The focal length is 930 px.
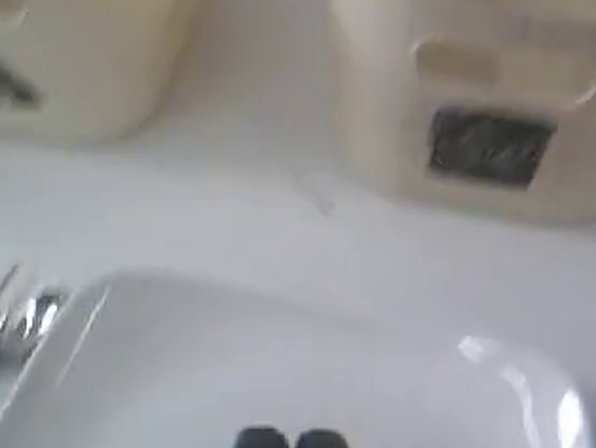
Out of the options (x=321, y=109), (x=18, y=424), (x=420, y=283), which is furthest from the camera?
(x=321, y=109)

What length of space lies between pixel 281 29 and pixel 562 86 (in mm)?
230

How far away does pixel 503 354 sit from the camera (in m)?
0.425

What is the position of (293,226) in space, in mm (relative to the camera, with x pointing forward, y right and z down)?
(480, -2, 1)

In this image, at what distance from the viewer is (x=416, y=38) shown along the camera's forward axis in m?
0.404

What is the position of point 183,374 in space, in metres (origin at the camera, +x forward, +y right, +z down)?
(0.411, -0.051, 0.067)

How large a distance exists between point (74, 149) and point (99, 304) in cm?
11.5

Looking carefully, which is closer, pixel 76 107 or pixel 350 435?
pixel 350 435

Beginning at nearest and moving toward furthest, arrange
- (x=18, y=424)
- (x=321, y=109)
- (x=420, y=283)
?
(x=18, y=424) → (x=420, y=283) → (x=321, y=109)

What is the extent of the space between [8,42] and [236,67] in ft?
0.482

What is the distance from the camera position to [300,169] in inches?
20.07

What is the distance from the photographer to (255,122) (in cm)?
53.4

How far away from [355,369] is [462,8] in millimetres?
161

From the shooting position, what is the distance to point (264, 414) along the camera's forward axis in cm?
39.9

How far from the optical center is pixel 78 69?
1.589 feet

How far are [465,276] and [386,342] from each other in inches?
2.45

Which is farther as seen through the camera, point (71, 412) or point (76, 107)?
point (76, 107)

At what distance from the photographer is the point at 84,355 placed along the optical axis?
41.4 centimetres

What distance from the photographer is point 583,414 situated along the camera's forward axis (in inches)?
15.83

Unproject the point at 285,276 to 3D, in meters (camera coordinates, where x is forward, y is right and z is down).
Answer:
(0.457, -0.006, 0.026)

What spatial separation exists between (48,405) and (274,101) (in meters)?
0.232

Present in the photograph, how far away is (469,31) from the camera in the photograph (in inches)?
15.48

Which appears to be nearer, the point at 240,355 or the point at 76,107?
the point at 240,355
